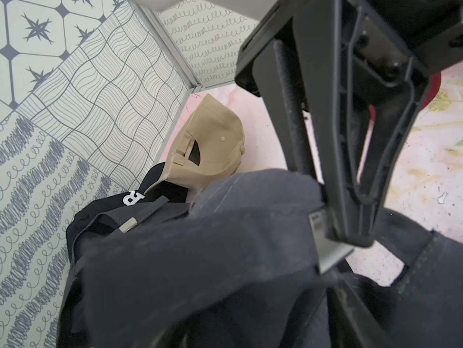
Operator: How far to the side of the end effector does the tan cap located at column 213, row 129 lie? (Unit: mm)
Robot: The sideways correction needed to align the end effector with the tan cap located at column 213, row 129 is 105 mm left.
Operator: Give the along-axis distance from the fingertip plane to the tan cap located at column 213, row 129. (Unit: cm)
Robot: The fingertips would draw even with the tan cap located at column 213, row 129 after a forward move of 42.2 cm.
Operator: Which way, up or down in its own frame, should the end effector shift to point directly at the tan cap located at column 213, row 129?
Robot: In the gripper's own frame, the vertical direction toward the tan cap located at column 213, row 129 is down.
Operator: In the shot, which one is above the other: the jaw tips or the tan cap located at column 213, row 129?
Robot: In the shot, the tan cap located at column 213, row 129 is above the jaw tips.
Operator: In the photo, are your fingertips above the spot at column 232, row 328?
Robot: Yes.
